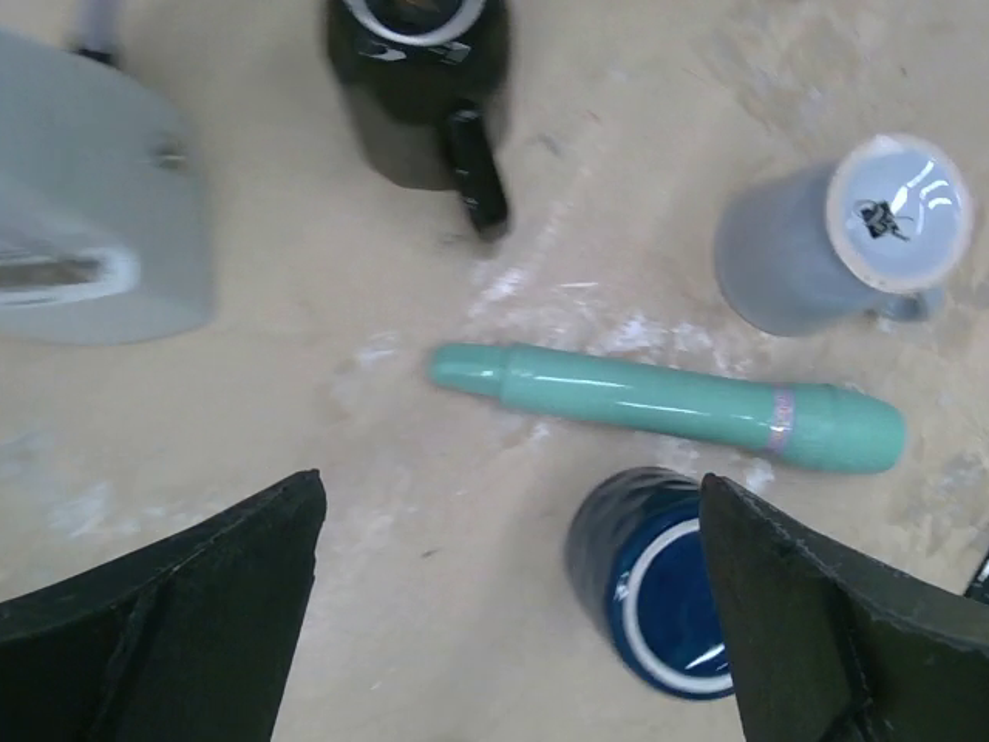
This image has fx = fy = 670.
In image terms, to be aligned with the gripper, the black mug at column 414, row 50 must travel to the right.
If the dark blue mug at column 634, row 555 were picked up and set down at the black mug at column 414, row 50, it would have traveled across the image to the left.
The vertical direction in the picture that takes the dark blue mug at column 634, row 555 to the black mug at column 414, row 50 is up.
